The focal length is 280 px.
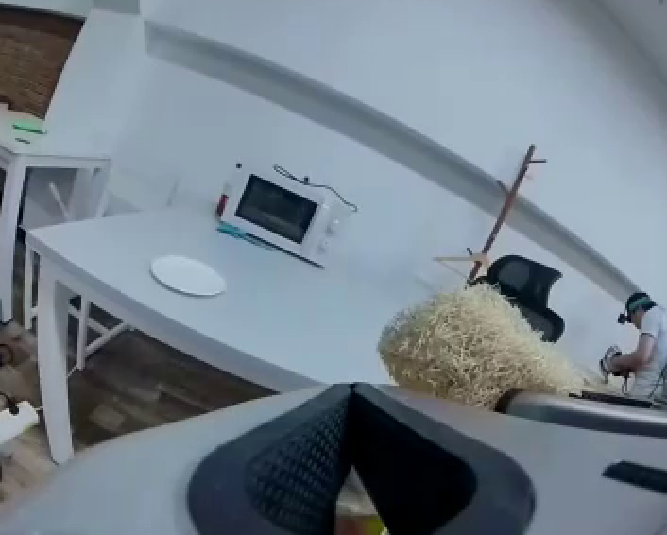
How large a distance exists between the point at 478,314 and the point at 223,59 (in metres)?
1.72

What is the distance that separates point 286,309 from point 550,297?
188.6cm

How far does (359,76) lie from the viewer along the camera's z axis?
46.34 inches

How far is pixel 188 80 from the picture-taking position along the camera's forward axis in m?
1.27

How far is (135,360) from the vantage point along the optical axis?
1.14m

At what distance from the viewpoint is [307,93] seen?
4.307 ft

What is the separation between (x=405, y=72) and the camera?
3.851ft

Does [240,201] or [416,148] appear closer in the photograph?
[240,201]

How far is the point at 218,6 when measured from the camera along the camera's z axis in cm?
105.1

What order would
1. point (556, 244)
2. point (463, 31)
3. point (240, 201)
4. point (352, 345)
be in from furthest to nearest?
point (556, 244)
point (463, 31)
point (240, 201)
point (352, 345)

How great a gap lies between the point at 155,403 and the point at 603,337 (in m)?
3.00

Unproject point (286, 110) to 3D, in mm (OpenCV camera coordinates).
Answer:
(-250, -804, 1332)

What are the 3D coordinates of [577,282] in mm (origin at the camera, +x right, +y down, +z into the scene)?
(1709, 136, 1627)

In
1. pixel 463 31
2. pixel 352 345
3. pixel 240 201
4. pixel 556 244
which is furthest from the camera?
pixel 556 244

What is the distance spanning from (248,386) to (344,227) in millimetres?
940

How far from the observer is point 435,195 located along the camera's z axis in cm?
146.5

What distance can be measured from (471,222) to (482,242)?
14.9 centimetres

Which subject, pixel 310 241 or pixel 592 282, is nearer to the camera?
pixel 310 241

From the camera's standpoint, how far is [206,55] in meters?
1.24

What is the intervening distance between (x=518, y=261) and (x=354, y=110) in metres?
1.07

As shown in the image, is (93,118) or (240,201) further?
(93,118)

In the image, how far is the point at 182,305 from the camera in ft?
1.50

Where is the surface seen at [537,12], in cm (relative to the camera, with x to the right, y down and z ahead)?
(118.7, -148.0, 105.5)
